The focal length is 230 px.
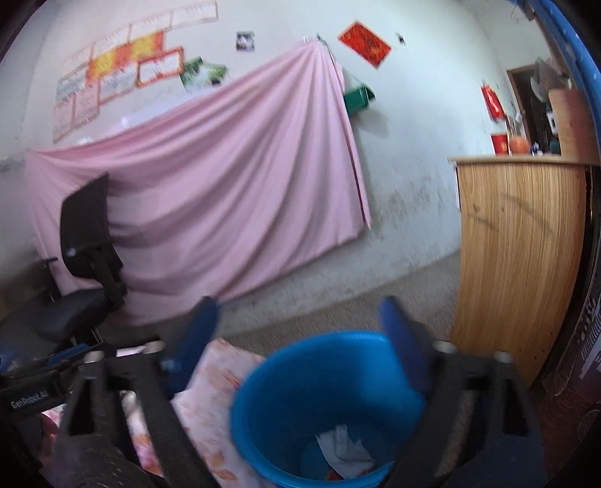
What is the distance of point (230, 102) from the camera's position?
92.9cm

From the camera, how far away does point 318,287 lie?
1.262 m

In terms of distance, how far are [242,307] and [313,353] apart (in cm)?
89.3

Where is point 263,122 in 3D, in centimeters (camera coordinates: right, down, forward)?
(-15.7, -54.9, 98.1)

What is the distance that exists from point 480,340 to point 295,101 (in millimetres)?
1282

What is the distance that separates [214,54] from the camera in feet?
2.913

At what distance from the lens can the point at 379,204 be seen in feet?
4.191

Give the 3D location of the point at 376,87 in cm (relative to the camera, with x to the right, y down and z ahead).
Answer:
(49.7, -94.5, 115.1)

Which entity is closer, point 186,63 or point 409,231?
point 186,63

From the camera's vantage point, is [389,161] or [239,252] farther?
[389,161]

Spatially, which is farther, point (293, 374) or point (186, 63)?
point (186, 63)

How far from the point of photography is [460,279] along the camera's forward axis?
58.5cm

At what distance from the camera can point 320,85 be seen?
1006 mm

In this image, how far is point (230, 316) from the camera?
1.159 m

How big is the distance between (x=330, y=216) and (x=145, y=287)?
99.9cm

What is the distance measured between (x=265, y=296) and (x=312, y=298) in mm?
270

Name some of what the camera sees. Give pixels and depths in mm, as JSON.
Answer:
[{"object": "bucket", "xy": [331, 360], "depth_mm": 352}]

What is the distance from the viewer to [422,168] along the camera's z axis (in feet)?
4.339
